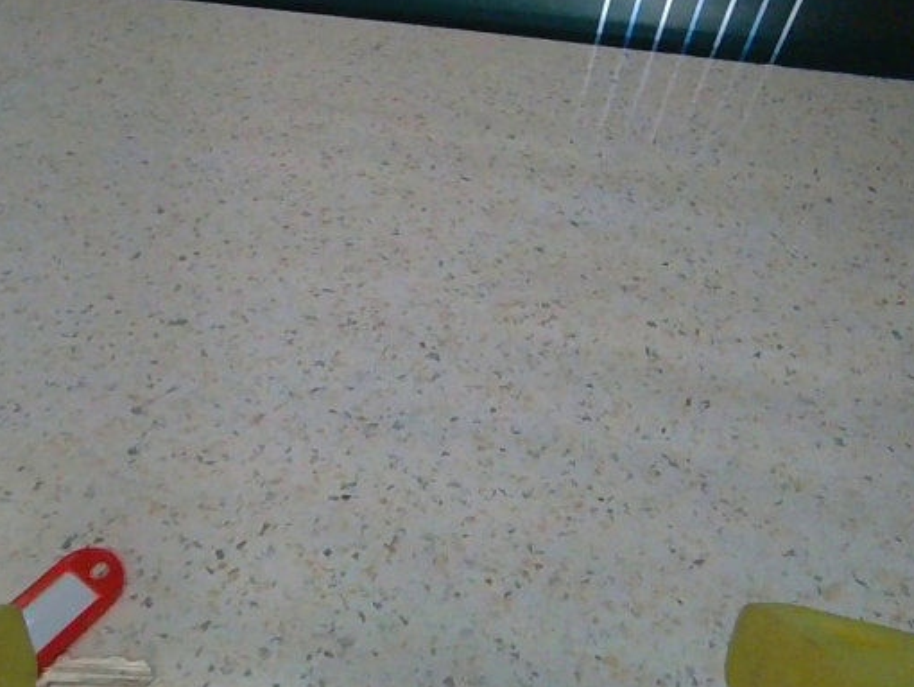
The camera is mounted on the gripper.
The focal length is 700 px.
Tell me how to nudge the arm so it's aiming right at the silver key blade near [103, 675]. Left by 7cm, then down by 9cm
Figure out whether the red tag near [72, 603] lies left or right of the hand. Left
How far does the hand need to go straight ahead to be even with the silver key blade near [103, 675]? 7cm
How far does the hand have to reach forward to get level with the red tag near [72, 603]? 9cm
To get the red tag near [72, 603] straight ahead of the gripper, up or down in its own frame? Down
